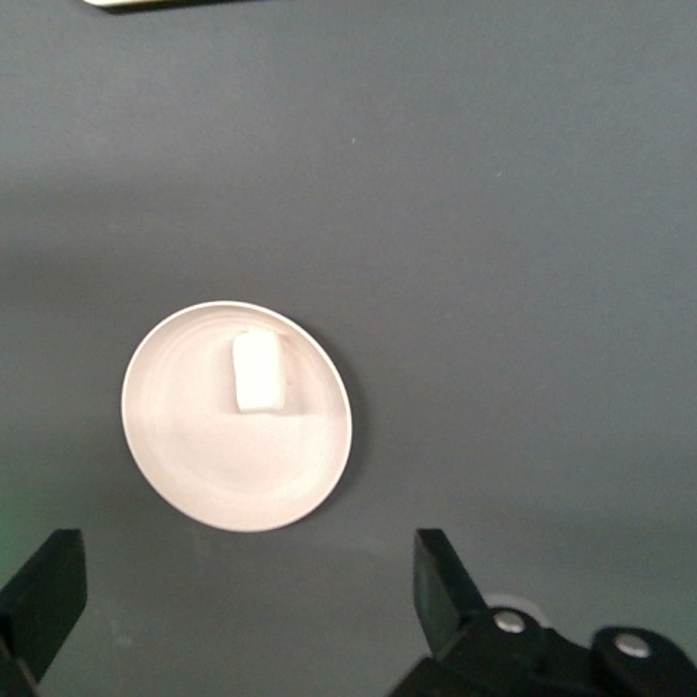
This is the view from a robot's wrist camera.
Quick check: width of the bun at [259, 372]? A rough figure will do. 4cm
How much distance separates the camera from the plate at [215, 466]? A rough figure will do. 49cm
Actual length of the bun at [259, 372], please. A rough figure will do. 7cm
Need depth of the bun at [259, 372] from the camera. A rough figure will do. 42cm
